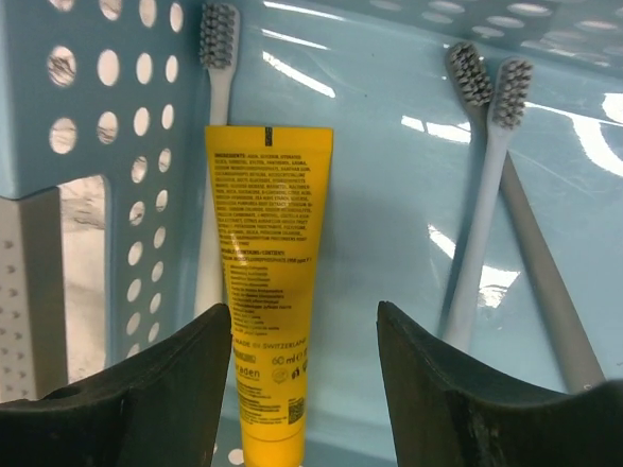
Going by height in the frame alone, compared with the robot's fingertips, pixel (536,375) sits lower.
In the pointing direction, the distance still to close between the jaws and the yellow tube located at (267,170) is 0.04 m.
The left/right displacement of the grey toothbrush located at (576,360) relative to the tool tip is 0.11 m right.
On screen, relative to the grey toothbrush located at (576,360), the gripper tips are higher.
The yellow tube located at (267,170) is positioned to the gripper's left.
